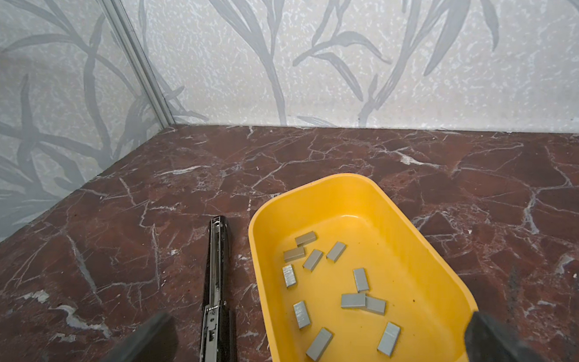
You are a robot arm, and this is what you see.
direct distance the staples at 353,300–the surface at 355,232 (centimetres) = 9.7
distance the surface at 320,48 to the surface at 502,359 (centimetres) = 60.3
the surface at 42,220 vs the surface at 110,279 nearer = surface at 110,279
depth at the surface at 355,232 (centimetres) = 39.5
